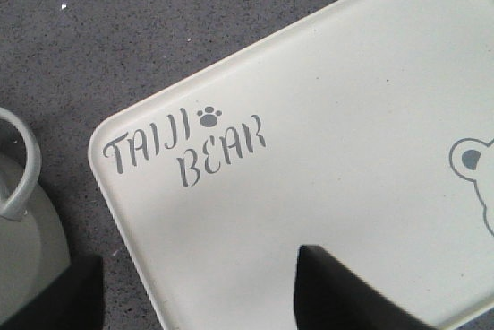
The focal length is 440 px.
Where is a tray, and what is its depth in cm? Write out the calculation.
Location: (339, 136)
Edge pixels: (267, 37), (399, 304)
Size in the image = sqrt((399 - 267)^2 + (304 - 37)^2) = 298 px
Real size: about 24.2 cm
Depth = focal length * real size / size in the image = 440 * 24.2 / 298 = 35.7 cm
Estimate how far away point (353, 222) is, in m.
0.347
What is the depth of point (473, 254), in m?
0.331
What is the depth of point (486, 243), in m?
0.332
